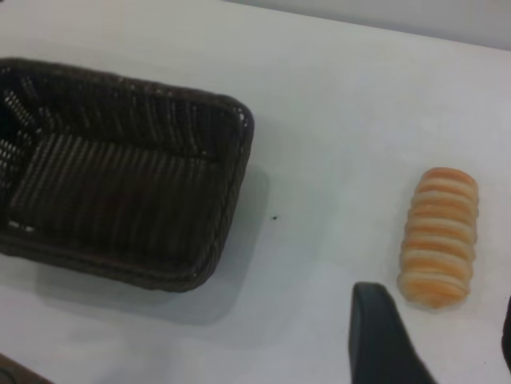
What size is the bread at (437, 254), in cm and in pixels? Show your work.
Physical size ≈ 13.8 cm
Opposite edges: (430, 307), (449, 168)
Size in pixels = √((449 - 430)² + (307 - 168)²) = 140 px
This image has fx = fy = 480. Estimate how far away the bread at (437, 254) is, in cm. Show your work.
Depth = focal length · physical size / size in pixels = 480 · 13.8 / 140 = 47.3 cm
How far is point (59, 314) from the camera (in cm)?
50.6
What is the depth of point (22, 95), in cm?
53.8
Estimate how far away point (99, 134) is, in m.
0.59
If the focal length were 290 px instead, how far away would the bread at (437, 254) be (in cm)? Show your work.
Depth = focal length · physical size / size in pixels = 290 · 13.8 / 140 = 28.6 cm
